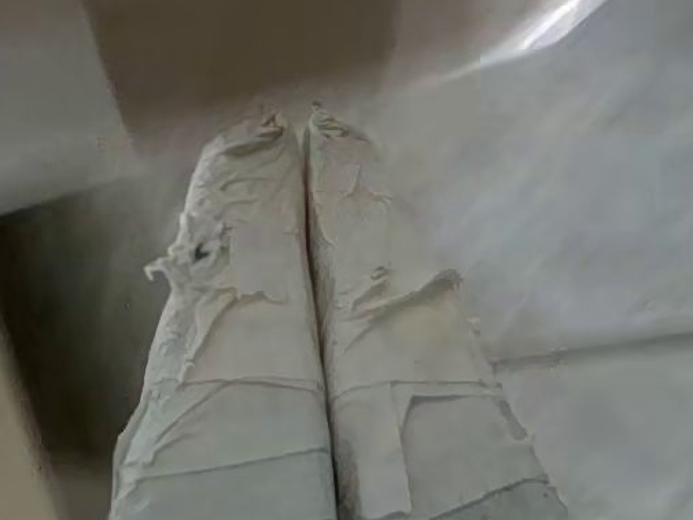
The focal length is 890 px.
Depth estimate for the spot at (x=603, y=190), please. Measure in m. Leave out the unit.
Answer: 0.231
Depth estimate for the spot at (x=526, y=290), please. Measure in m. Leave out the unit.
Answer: 0.265
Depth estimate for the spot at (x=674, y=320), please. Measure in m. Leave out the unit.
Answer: 0.230
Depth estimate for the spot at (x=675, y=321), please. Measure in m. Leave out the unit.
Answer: 0.230
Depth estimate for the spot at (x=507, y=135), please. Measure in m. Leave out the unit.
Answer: 0.248
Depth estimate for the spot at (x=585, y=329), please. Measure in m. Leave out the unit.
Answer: 0.253
